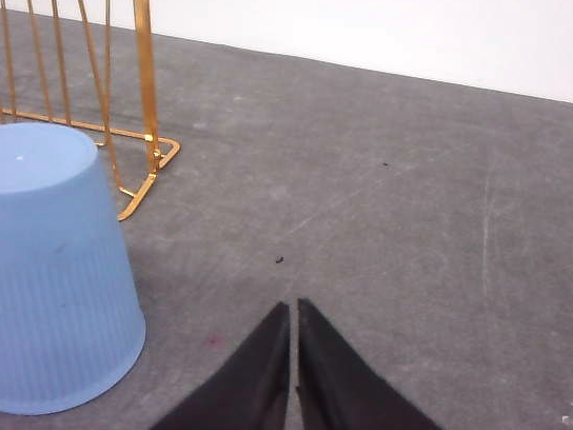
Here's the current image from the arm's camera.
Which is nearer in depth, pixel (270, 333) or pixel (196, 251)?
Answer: Pixel (270, 333) is closer.
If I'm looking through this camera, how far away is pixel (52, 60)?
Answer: It's about 568 millimeters away.
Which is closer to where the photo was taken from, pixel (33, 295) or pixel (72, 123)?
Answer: I'd say pixel (33, 295).
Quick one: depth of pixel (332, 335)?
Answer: Around 103 millimeters.
